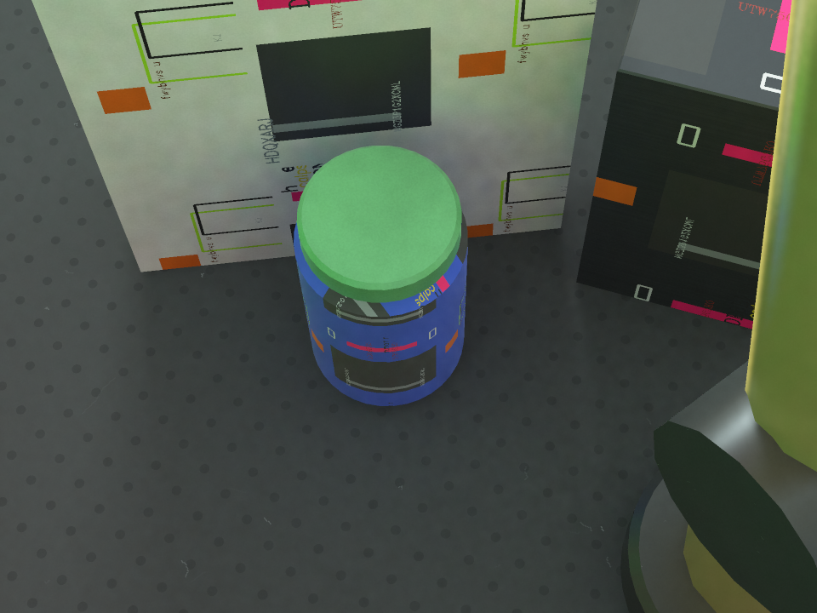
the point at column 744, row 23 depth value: 54 centimeters
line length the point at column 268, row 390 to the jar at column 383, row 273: 13 centimeters
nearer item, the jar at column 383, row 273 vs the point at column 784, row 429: the point at column 784, row 429
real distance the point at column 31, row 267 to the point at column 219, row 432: 13 centimeters
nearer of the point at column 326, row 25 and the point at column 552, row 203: the point at column 326, row 25
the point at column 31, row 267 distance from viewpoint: 70 centimeters
